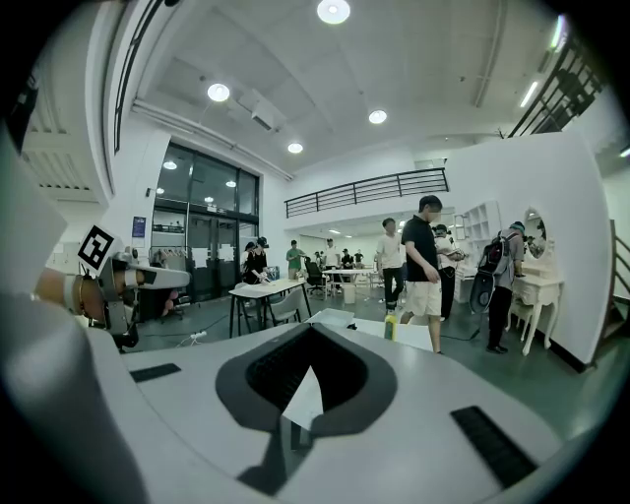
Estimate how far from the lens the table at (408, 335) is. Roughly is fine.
0.7 metres from the camera.
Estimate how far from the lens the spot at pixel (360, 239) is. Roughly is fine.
8.8 metres from the camera.
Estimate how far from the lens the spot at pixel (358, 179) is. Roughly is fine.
5.2 metres from the camera.
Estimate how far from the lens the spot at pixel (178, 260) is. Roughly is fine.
3.2 metres from the camera.
